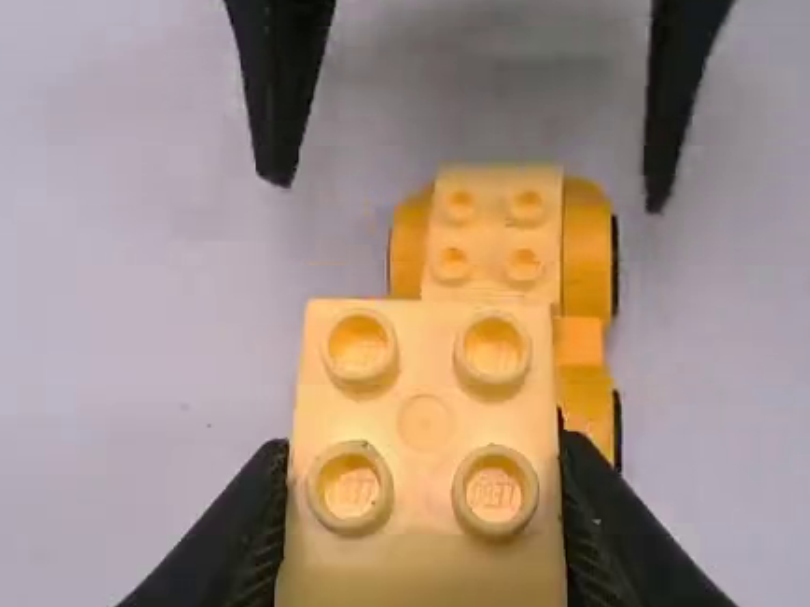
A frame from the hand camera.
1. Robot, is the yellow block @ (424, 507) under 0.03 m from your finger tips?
yep
